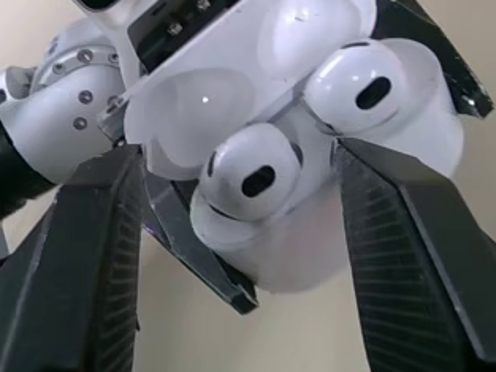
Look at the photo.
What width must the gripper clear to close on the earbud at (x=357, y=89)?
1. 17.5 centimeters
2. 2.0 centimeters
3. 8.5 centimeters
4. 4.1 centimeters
2. 2.0 centimeters
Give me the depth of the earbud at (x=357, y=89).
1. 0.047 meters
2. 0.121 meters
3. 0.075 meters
2. 0.121 meters
